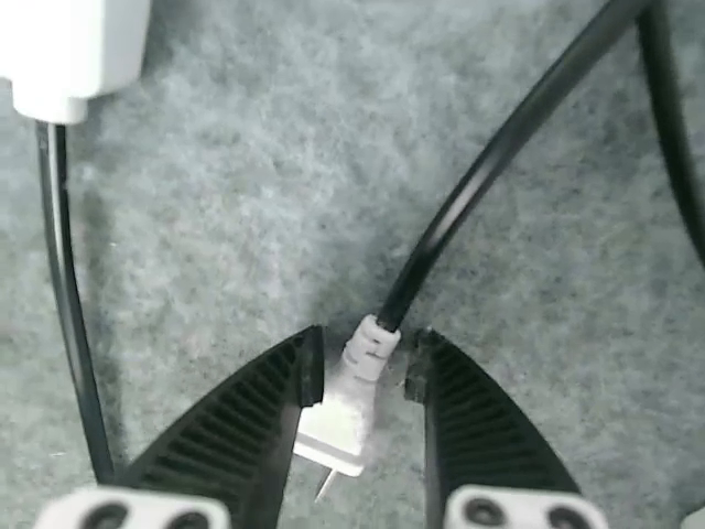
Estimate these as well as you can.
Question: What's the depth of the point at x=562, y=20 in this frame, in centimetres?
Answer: 9.5

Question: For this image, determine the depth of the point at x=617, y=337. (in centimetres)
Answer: 12.6

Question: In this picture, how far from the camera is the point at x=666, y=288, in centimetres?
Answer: 11.9

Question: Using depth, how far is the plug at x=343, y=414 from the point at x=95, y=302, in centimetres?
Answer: 7.0

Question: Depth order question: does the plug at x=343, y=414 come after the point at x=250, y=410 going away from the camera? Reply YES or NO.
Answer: YES

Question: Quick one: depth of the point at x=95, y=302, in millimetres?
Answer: 127

